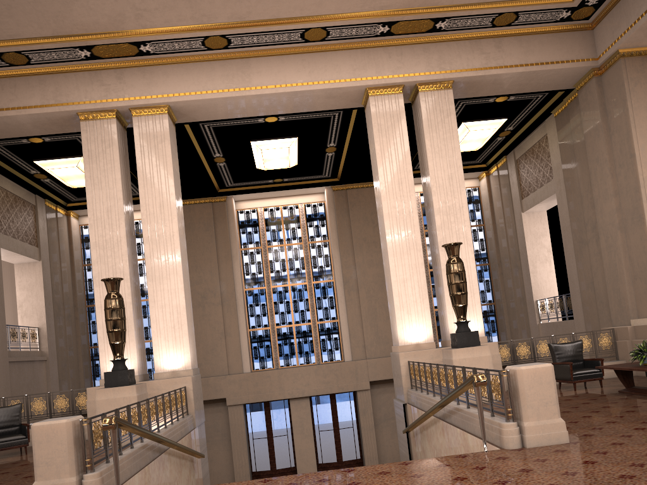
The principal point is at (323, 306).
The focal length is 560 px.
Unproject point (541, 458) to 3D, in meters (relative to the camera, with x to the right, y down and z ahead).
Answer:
(2.01, 1.40, 5.11)

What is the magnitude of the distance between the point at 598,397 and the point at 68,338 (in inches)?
565

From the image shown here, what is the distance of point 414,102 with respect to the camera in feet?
38.9

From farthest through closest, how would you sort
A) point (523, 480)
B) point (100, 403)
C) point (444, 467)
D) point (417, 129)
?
point (417, 129) > point (100, 403) > point (444, 467) > point (523, 480)

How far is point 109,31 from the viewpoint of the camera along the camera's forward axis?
10062 mm

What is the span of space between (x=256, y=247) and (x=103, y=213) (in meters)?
7.78

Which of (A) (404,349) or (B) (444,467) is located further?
(A) (404,349)

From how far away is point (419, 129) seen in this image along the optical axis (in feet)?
38.3

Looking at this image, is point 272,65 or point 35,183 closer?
point 272,65

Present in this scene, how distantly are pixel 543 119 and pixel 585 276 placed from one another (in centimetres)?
424

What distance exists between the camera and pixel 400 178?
1122cm

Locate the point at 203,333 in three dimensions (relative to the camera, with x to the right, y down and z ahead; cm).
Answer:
(-375, 86, 1742)

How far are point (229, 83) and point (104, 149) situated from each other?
278 centimetres

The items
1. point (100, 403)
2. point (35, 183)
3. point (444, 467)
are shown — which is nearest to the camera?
point (444, 467)

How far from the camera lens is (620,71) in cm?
1095

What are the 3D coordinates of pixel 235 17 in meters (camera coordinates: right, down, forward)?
(-1.58, -5.22, 10.05)

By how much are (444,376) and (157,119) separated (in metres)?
7.54

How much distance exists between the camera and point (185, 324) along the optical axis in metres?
10.8

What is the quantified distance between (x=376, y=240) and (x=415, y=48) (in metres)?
7.34

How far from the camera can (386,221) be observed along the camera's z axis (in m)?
11.1

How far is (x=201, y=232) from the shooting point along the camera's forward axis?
58.0ft

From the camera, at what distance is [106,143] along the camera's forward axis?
36.1 ft

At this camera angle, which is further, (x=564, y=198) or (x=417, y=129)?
(x=564, y=198)
